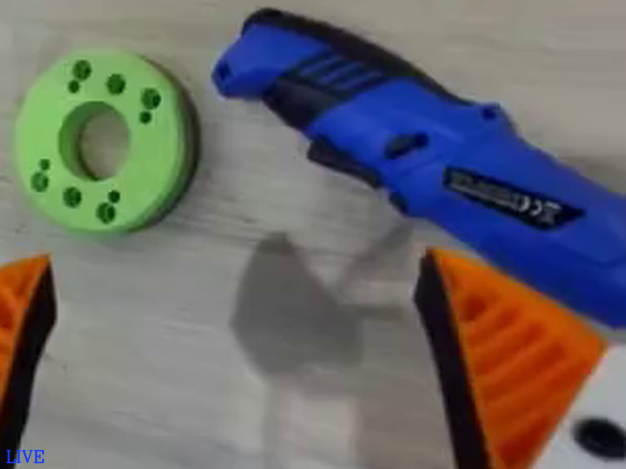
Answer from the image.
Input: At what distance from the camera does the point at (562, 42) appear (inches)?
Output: The camera is 13.1 inches from the point at (562, 42).
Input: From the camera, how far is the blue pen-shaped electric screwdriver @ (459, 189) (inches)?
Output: Around 11.7 inches.
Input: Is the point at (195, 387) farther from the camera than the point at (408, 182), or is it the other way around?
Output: The point at (195, 387) is further.
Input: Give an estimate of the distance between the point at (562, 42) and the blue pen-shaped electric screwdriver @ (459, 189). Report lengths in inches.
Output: Around 3.5 inches, point to point.
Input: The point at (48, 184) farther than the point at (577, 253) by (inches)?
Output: The gap is 2.5 inches.
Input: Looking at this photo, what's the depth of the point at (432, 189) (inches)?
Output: It's roughly 11.8 inches from the lens.
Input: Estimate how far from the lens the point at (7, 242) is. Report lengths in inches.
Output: 14.9 inches, roughly.
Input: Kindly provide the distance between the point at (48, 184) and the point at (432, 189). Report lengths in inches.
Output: Best guess: 7.1 inches.
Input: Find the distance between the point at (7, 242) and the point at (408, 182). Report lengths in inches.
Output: Looks like 8.3 inches.
